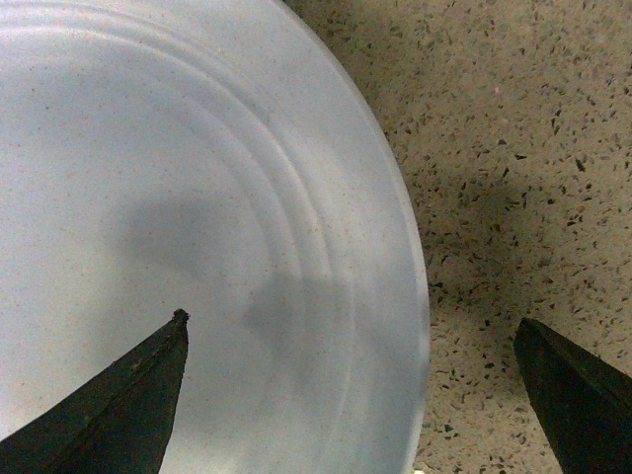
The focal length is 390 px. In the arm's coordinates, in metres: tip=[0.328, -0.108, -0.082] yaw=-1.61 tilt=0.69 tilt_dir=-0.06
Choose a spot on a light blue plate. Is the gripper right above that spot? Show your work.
Light blue plate: pixel (178, 216)
Going straight down, the gripper lands at: (344, 328)
Gap right in the picture: about -0.049 m
Gap up in the picture: about 0.032 m
Picture right, in the arm's axes = (cos(yaw), sin(yaw)) = (cos(-1.61), sin(-1.61)) = (-0.039, -0.999)
Picture up, in the arm's axes = (-sin(yaw), cos(yaw)) = (0.999, -0.039)
Move = gap right * picture right + gap up * picture up = -0.049 * (-0.039, -0.999) + 0.032 * (0.999, -0.039) = (0.034, 0.048) m
New position = tip + move = (0.328, -0.108) + (0.034, 0.048) = (0.362, -0.060) m
Distance to move = sqrt(0.034^2 + 0.048^2) = 0.059 m
Lined up (within 0.02 m)? 0.059 >= 0.02, so no
